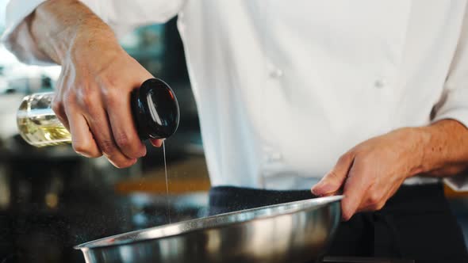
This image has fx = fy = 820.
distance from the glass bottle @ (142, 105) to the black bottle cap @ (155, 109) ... 1.5 cm
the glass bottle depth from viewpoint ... 91.5 cm
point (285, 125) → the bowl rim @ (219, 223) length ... 51.5 cm
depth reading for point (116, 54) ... 99.6 cm
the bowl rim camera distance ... 85.1 cm
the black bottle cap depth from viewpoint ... 91.9 cm
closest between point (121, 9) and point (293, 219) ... point (293, 219)
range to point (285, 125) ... 134.5 cm
